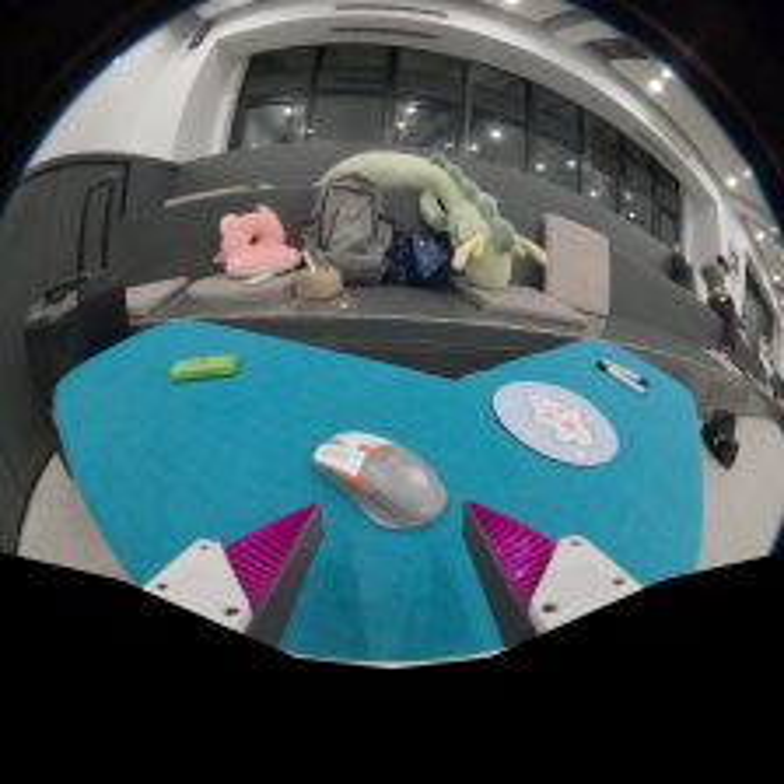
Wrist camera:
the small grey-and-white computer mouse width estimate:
6 centimeters
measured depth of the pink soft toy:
102 centimeters
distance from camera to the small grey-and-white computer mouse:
23 centimeters
